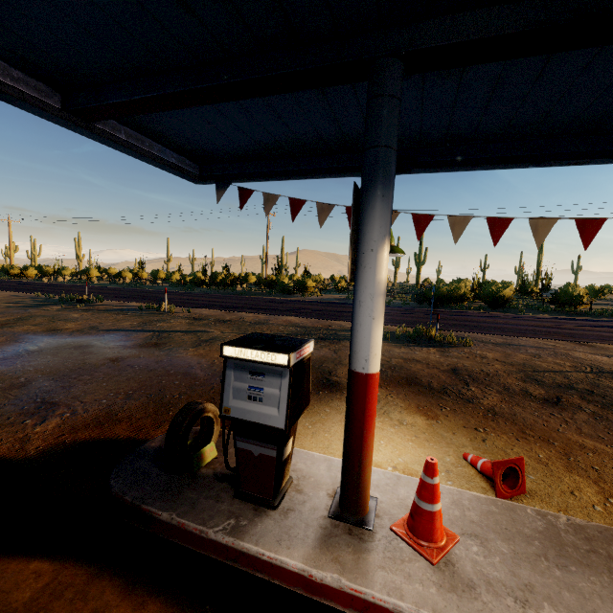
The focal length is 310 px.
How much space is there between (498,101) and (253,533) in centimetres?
481

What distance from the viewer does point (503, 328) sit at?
1316 centimetres

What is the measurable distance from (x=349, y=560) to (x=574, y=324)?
726 inches

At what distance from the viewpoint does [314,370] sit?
7.32m

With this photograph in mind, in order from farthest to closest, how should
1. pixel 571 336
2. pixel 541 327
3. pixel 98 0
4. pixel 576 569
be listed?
pixel 541 327 > pixel 571 336 > pixel 576 569 > pixel 98 0

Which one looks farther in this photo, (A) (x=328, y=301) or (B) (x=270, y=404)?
(A) (x=328, y=301)

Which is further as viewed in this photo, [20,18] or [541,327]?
[541,327]

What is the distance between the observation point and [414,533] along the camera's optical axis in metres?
2.58

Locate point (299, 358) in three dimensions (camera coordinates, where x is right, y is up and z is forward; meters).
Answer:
(-0.06, -0.47, 2.77)

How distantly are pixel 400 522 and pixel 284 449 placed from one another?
1.21m

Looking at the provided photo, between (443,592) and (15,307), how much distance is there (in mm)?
20185

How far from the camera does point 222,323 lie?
12516 mm

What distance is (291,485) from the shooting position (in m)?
3.20

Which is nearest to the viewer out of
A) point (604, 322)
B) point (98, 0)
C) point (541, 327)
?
point (98, 0)

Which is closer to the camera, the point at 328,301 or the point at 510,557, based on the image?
the point at 510,557

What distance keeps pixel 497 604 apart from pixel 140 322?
43.1 ft

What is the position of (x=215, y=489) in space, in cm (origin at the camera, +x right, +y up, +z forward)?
(-92, -184, 308)

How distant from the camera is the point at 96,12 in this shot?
2348 millimetres

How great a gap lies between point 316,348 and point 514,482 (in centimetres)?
605

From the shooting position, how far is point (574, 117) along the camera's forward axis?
3457mm

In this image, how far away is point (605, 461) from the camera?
13.7 ft

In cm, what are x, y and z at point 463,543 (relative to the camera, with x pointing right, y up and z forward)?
(133, -201, 260)

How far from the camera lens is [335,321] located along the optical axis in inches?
544
